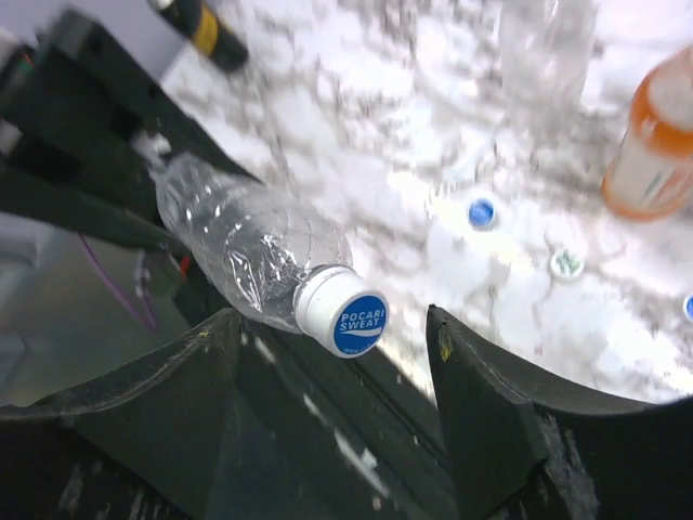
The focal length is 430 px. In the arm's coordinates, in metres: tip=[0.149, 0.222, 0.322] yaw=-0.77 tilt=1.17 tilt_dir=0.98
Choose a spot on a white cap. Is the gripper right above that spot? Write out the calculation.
White cap: pixel (342, 313)
Spot straight below the gripper: (332, 318)
Offset right in the picture ≈ 0.004 m
Offset up in the picture ≈ 0.001 m
Picture right, in the arm's axes = (cos(yaw), sin(yaw)) = (cos(-0.77), sin(-0.77)) = (0.718, -0.696)
Picture up, in the arm's axes = (-sin(yaw), cos(yaw)) = (0.696, 0.718)
Move = offset right · picture right + offset up · picture up = 0.004 · (0.718, -0.696) + 0.001 · (0.696, 0.718) = (0.004, -0.002) m
Goal = tip + move = (0.149, 0.222) + (0.004, -0.002) = (0.153, 0.220) m
Distance to move = √(0.004² + (-0.002)²) = 0.004 m
Lined up (within 0.02 m)? 0.004 < 0.02, so yes
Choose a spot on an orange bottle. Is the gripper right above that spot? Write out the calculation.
Orange bottle: pixel (648, 179)
Spot straight below the gripper: (332, 318)
Offset right in the picture ≈ 0.151 m
Offset up in the picture ≈ 0.110 m
Picture right, in the arm's axes = (cos(yaw), sin(yaw)) = (cos(-0.77), sin(-0.77)) = (0.718, -0.696)
Picture up, in the arm's axes = (-sin(yaw), cos(yaw)) = (0.696, 0.718)
Move = offset right · picture right + offset up · picture up = 0.151 · (0.718, -0.696) + 0.110 · (0.696, 0.718) = (0.185, -0.026) m
Goal = tip + move = (0.149, 0.222) + (0.185, -0.026) = (0.334, 0.196) m
Distance to move = √(0.185² + (-0.026)²) = 0.187 m
Lined up (within 0.02 m)? 0.187 ≥ 0.02, so no
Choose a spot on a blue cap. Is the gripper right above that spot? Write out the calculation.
Blue cap: pixel (482, 210)
Spot straight below the gripper: (332, 318)
Offset right in the picture ≈ 0.030 m
Offset up in the picture ≈ 0.142 m
Picture right, in the arm's axes = (cos(yaw), sin(yaw)) = (cos(-0.77), sin(-0.77)) = (0.718, -0.696)
Picture up, in the arm's axes = (-sin(yaw), cos(yaw)) = (0.696, 0.718)
Move = offset right · picture right + offset up · picture up = 0.030 · (0.718, -0.696) + 0.142 · (0.696, 0.718) = (0.120, 0.081) m
Goal = tip + move = (0.149, 0.222) + (0.120, 0.081) = (0.269, 0.303) m
Distance to move = √(0.120² + 0.081²) = 0.145 m
Lined up (within 0.02 m)? 0.145 ≥ 0.02, so no
